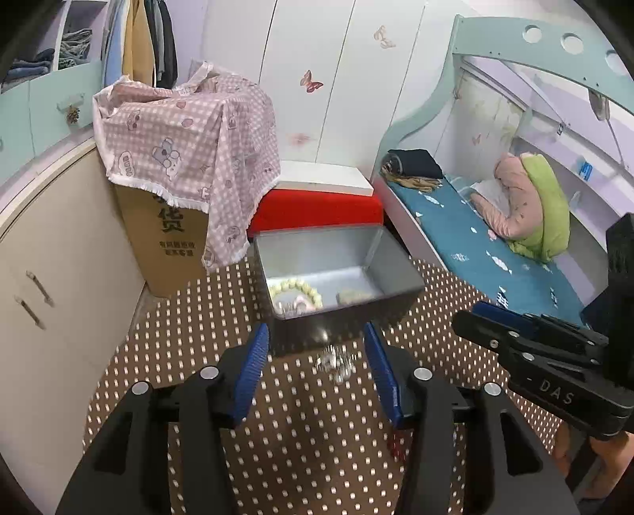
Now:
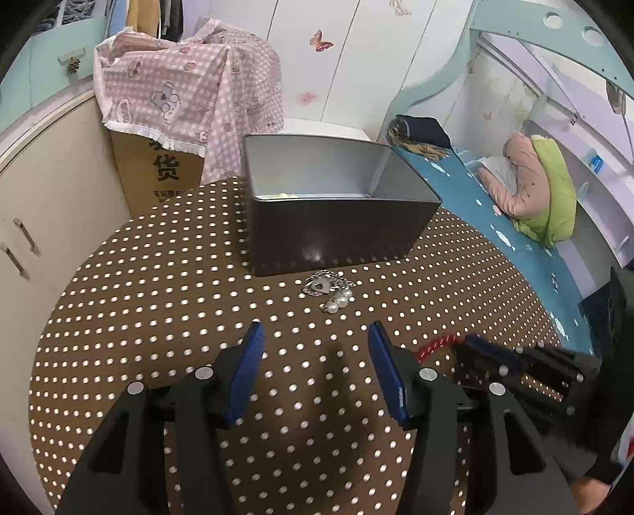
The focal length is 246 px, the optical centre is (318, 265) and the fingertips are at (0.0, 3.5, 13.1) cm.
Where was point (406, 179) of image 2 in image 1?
[396, 261]
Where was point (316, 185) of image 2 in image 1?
[319, 264]
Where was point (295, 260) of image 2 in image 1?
[307, 341]
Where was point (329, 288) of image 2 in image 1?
[335, 363]
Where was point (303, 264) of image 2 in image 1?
[313, 344]
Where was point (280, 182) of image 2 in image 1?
[288, 268]
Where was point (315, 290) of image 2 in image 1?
[324, 367]
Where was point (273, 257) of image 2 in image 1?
[289, 341]
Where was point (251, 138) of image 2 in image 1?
[261, 238]
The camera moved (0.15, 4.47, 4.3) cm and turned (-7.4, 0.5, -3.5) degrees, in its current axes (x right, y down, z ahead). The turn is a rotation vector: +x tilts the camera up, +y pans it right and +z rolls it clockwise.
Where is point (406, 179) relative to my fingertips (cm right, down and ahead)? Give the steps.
Match in image 1: (396, 261)
Lens distortion: too large to triangulate
Estimated depth ≈ 20.4 cm
Right of the camera ≈ 8.1 cm
Down from the camera ≈ -7.9 cm
Offset = (right, down, depth) - fingertips = (8.1, -7.9, 20.4) - (0.0, 3.5, 13.1) = (8.1, -11.4, 7.3) cm
Would the fingertips close on that exact spot? no
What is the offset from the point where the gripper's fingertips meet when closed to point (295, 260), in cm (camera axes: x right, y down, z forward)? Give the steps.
Match in image 1: (307, 341)
Lens distortion: too large to triangulate
Estimated depth ≈ 17.2 cm
Right of the camera = (x - centre x) * depth / focal length = (295 - 318) * 17.2 / 246 = -1.6 cm
Down from the camera = (y - centre y) * depth / focal length = (260 - 265) * 17.2 / 246 = -0.3 cm
Offset = (right, down, depth) - fingertips = (-1.6, -0.3, 17.2) - (0.0, 3.5, 13.1) = (-1.6, -3.8, 4.1) cm
Would the fingertips close on that exact spot? no
